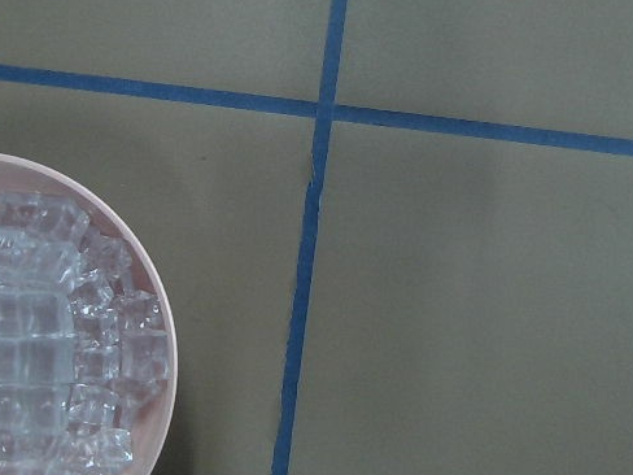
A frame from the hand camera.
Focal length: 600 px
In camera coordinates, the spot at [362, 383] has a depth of 368 mm.
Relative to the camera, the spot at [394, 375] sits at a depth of 369 mm.
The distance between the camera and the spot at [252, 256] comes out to 372 mm.
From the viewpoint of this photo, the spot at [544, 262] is 376 mm away.
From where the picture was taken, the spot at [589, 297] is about 375 mm away.
